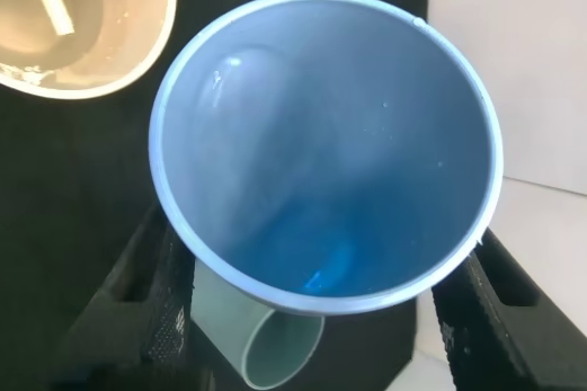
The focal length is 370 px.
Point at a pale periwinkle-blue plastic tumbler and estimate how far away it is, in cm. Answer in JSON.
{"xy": [326, 149], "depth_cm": 13.1}
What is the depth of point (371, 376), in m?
0.600
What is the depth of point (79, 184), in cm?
22.4
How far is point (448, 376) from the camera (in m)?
0.657
